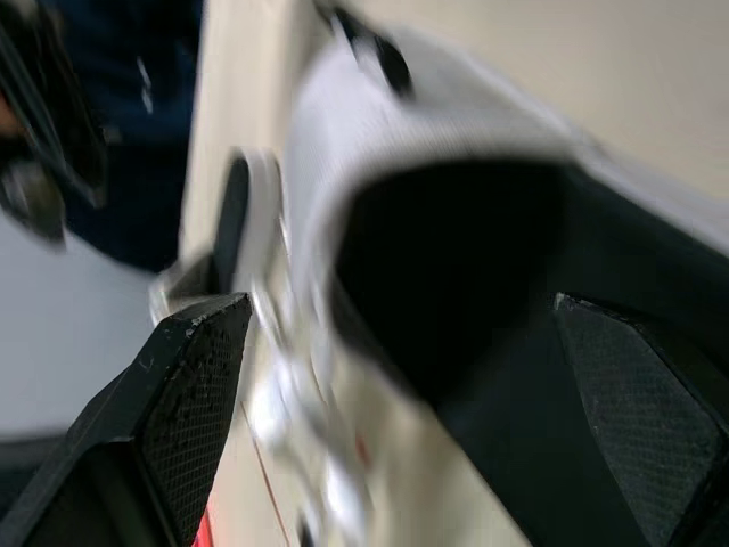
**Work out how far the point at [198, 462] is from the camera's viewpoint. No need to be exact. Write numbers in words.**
seventy-one millimetres

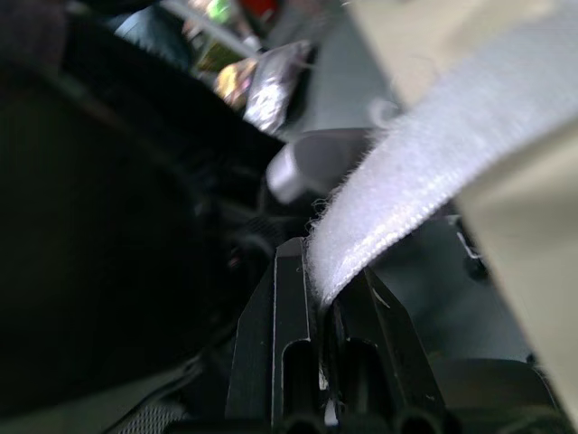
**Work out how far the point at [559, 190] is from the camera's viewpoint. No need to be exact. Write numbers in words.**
one hundred seventeen millimetres

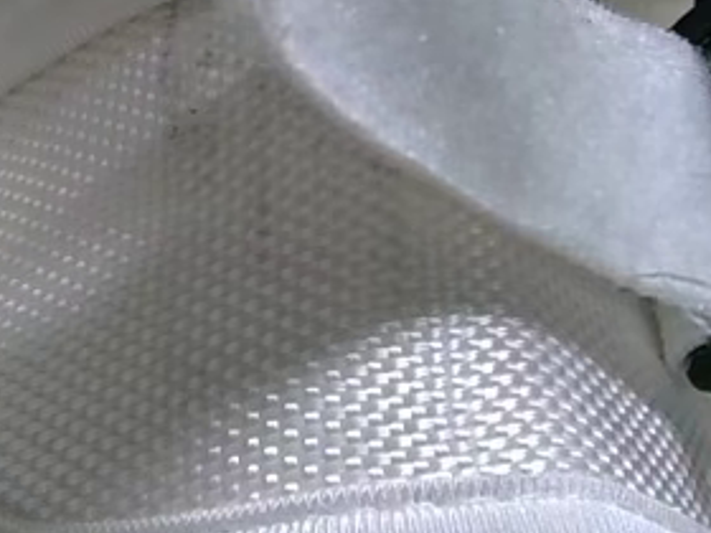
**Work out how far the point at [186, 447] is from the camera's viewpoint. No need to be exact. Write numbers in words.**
sixty-seven millimetres

